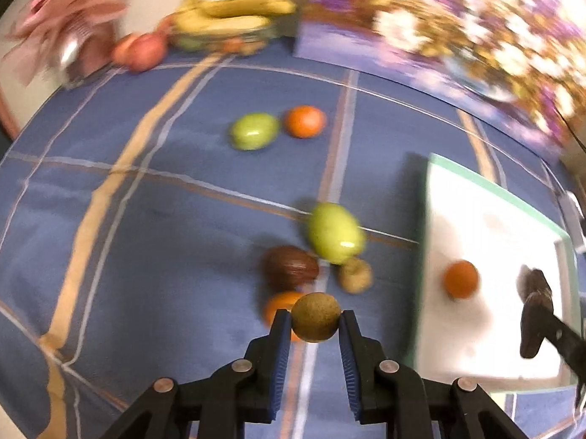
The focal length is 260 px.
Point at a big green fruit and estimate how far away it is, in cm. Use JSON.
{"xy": [336, 236], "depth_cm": 18.8}
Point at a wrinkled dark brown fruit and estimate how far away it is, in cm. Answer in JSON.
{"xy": [289, 266], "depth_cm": 17.9}
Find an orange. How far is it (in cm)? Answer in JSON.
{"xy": [303, 121], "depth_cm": 24.2}
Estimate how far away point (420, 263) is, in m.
0.207
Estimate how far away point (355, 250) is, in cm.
19.2
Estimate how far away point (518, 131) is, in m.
0.347
